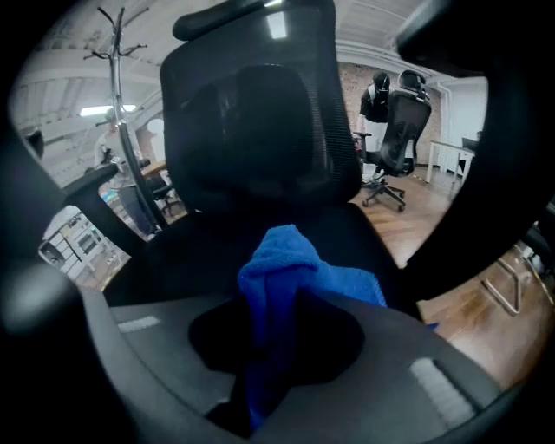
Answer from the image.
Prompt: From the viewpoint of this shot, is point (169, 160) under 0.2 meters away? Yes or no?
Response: No.

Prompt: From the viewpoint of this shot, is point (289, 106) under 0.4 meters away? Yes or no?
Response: Yes.

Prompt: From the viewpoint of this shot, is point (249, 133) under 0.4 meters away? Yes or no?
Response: Yes.

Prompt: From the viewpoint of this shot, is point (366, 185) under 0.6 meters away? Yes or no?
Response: No.

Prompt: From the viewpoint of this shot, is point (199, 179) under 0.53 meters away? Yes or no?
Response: Yes.

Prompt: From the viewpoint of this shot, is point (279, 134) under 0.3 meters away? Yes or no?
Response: Yes.

